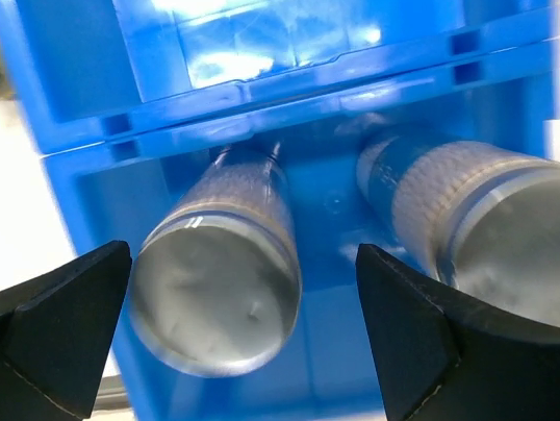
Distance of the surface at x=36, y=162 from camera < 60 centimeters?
yes
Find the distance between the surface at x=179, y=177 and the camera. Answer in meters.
The distance from the camera to the surface at x=179, y=177 is 0.275 meters.
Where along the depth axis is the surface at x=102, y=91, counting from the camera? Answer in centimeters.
From the viewpoint of this photo, the surface at x=102, y=91 is 20.7 centimeters away.
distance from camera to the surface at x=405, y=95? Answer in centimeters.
The distance from the camera to the surface at x=405, y=95 is 15.6 centimeters.
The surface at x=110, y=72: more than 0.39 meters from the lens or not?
no
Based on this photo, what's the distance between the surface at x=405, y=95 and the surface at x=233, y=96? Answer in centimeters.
The surface at x=233, y=96 lies at a distance from the surface at x=405, y=95 of about 6.5 centimeters.
